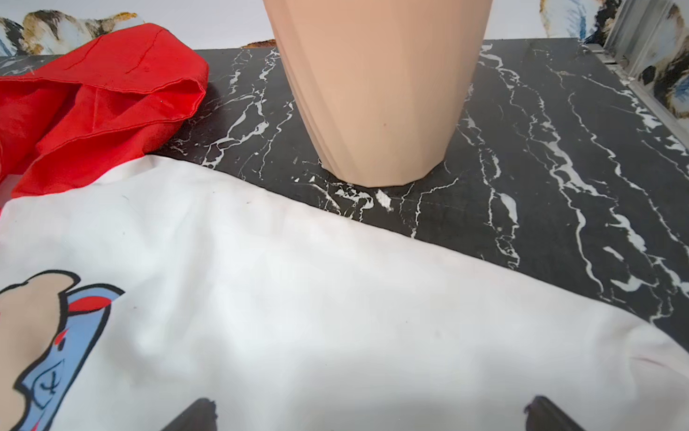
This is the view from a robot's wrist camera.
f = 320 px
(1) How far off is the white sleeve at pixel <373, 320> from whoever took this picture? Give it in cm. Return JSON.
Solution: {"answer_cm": 15.8}
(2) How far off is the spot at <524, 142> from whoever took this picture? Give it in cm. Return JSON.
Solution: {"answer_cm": 25.1}
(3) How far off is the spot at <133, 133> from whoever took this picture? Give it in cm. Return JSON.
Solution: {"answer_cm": 28.6}
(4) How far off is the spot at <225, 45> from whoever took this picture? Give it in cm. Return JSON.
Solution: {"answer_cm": 48.5}
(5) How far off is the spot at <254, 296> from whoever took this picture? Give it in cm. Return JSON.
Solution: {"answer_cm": 17.3}
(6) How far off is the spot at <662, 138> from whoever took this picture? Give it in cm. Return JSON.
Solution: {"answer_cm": 23.6}
